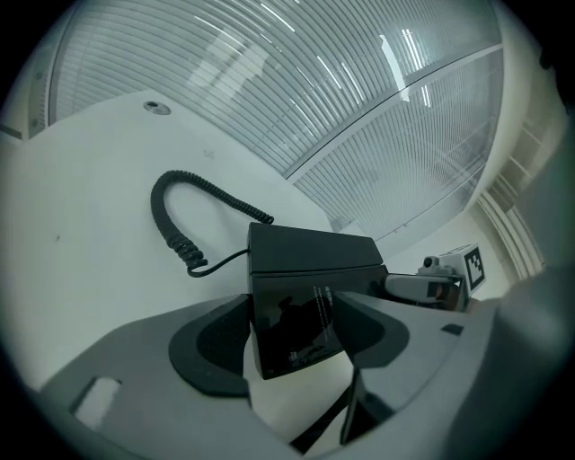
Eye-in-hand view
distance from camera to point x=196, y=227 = 6 inches
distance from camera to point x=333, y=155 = 18 inches
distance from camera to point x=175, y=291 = 4 inches
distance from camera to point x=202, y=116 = 11 inches
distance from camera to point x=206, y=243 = 6 inches
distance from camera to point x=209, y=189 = 7 inches
